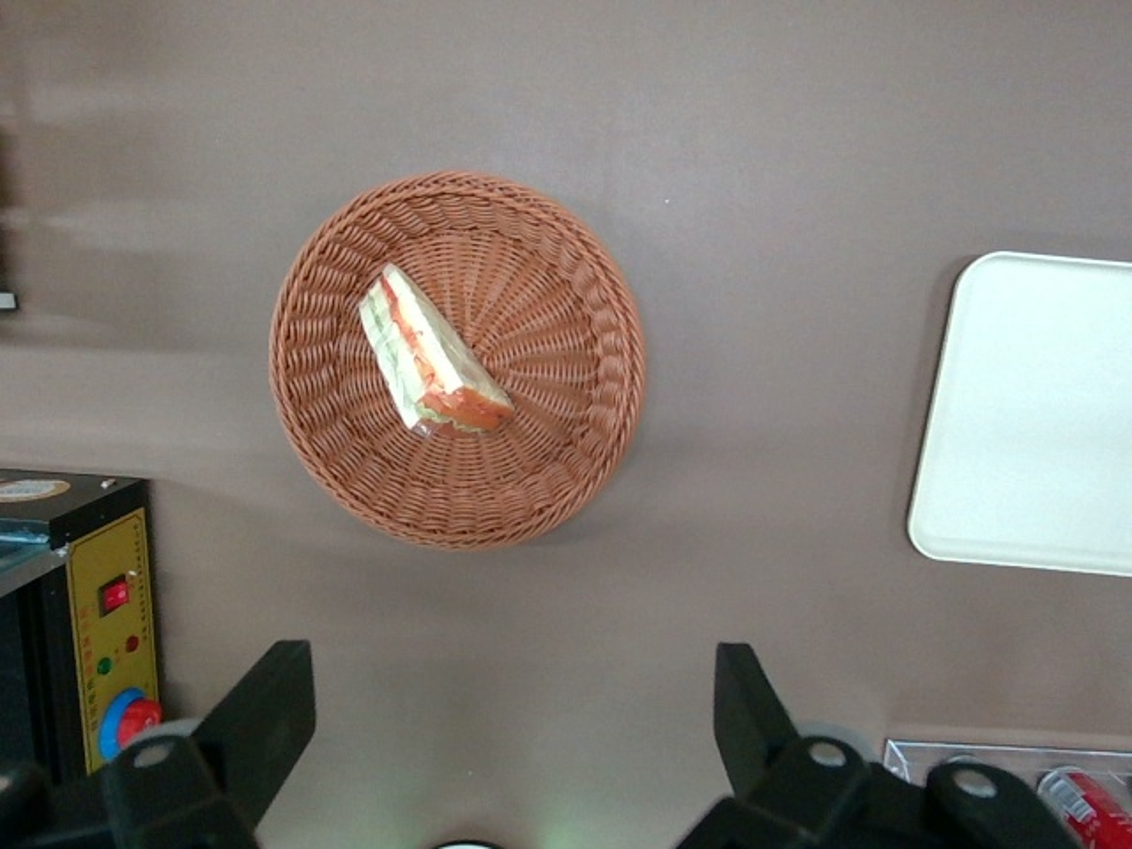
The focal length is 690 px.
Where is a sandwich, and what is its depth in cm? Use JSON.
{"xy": [430, 363], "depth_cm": 47.2}
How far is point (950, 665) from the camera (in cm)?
63.5
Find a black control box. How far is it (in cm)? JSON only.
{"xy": [80, 619], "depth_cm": 53.4}
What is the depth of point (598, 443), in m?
0.551
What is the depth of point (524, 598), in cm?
62.9
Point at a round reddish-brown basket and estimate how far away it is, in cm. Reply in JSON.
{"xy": [550, 299], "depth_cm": 55.8}
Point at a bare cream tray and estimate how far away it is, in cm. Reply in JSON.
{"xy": [1035, 414], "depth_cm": 58.3}
